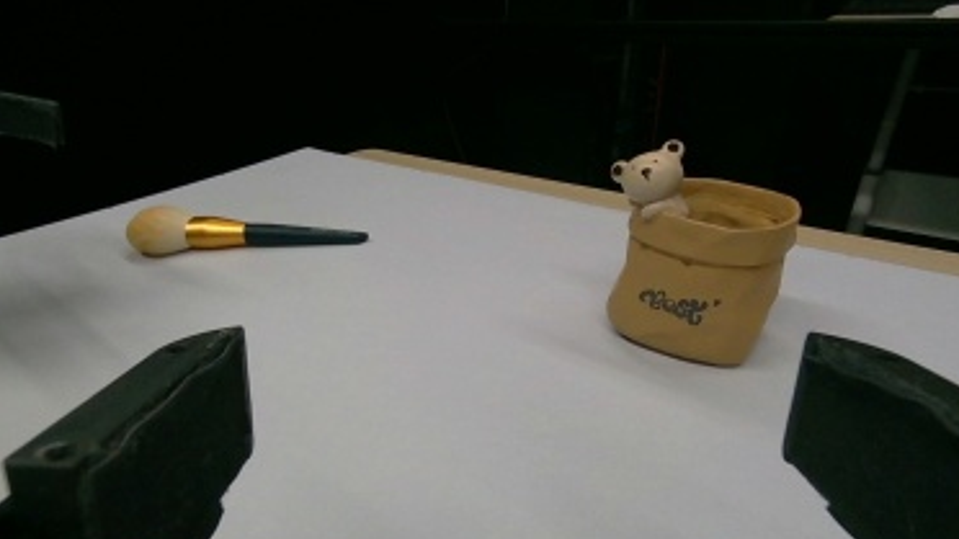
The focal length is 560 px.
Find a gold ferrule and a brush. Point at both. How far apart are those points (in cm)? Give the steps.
Gold ferrule: at (212, 233), depth ≈ 44.3 cm
Brush: at (166, 233), depth ≈ 43.4 cm
Difference across the image ≈ 3.2 cm
Depth difference = 44.3 - 43.4 = 0.9 cm
Distance = √(difference across the image² + depth difference²) = √(3.2² + 0.9²) = 3.3 cm
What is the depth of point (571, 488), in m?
0.23
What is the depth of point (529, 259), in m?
0.41
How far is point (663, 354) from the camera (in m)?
0.30
